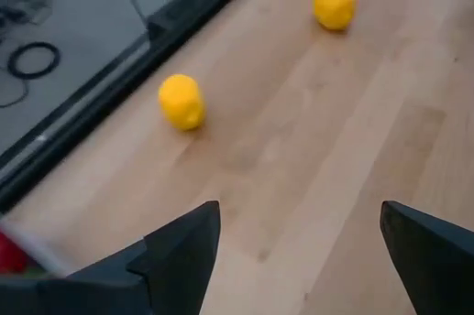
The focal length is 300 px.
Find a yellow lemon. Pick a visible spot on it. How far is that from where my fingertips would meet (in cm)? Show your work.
Where the fingertips would meet: at (301, 219), depth: about 11.0 cm
Yellow lemon: at (181, 95), depth: about 31.4 cm
Forward = object depth - fingertip depth = 31.4 - 11.0 = 20.4 cm
Right of the fingertips: about -10.8 cm
Down from the fingertips: about -9.6 cm
Distance = sqrt(forward^2 + right^2 + down^2) = sqrt(20.4^2 + (-10.8)^2 + (-9.6)^2) = 25.0 cm
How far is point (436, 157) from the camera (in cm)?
31.4
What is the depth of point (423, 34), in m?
0.408
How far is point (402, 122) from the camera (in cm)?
33.7
